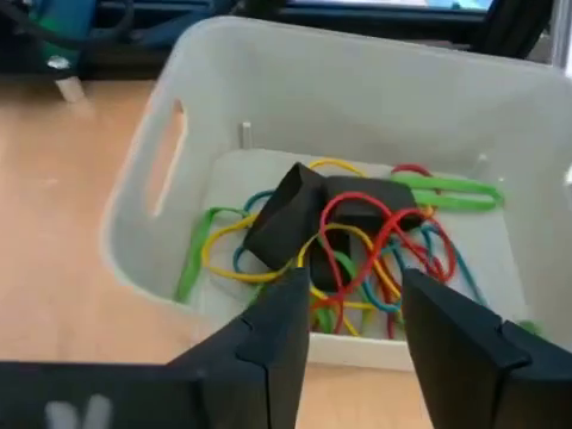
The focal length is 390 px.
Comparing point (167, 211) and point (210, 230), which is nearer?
point (167, 211)

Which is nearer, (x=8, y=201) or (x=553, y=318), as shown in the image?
(x=553, y=318)

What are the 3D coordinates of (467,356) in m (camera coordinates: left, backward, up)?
(-0.032, -0.065, -0.025)

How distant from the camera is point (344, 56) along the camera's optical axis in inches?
7.44

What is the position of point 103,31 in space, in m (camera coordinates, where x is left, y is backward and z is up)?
(0.124, -0.269, 0.124)

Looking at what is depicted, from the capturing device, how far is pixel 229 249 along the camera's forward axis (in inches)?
8.00

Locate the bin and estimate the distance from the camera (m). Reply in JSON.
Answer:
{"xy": [281, 85], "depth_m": 0.204}

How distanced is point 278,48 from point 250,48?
0.013 metres

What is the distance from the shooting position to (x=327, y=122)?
0.221 metres

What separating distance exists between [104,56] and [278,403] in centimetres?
26.3

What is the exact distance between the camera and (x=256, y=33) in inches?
7.19

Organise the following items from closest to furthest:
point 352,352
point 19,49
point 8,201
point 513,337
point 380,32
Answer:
point 513,337 < point 352,352 < point 8,201 < point 19,49 < point 380,32

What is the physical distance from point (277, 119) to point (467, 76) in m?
0.103

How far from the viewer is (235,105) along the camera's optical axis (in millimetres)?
214

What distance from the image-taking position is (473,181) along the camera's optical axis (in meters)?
0.236

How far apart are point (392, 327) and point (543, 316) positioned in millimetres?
77

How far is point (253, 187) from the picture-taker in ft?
0.745

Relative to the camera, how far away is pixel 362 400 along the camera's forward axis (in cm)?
16.9
